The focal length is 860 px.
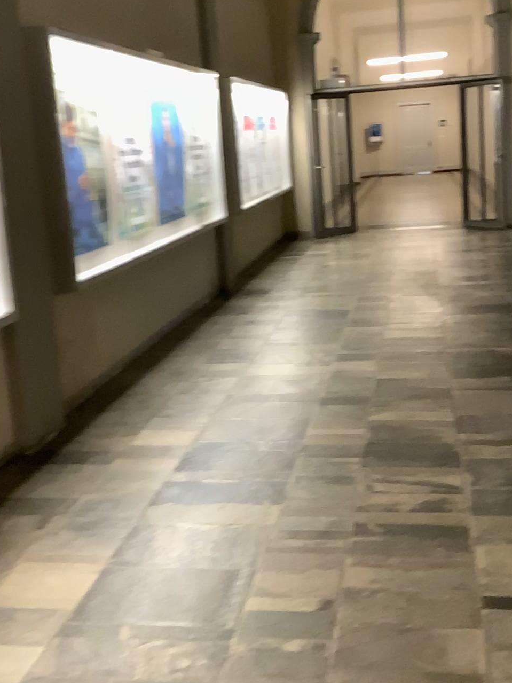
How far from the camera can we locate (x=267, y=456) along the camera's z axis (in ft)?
13.8

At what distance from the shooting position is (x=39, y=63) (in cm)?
443

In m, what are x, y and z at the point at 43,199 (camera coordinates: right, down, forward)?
(-1.12, -0.75, 4.49)

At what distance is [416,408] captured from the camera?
4701 millimetres

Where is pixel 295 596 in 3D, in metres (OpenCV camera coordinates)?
(0.13, 0.85, 2.95)

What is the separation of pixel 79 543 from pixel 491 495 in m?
1.68

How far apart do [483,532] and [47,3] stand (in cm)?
346

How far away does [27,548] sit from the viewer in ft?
11.4

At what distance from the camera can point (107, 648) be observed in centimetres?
274

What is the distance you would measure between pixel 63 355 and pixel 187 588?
2.01m

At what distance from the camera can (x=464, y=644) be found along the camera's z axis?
2.61m

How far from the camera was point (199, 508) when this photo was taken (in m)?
3.71

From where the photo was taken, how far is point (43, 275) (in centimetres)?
452

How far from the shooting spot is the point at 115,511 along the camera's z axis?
374 centimetres

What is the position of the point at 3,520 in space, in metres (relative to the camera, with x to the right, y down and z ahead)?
(-1.09, 0.76, 3.78)
